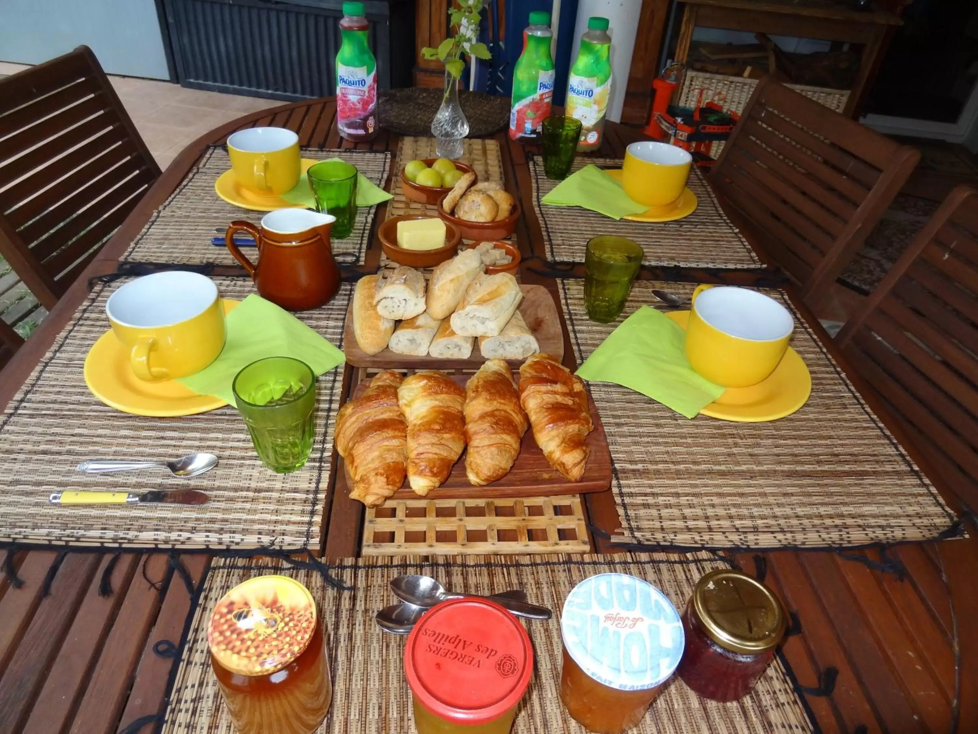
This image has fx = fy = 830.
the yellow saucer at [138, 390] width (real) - 14.1 cm
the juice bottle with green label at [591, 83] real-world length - 21.7 cm
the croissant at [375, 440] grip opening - 6.2 cm
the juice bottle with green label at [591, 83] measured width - 7.0 cm
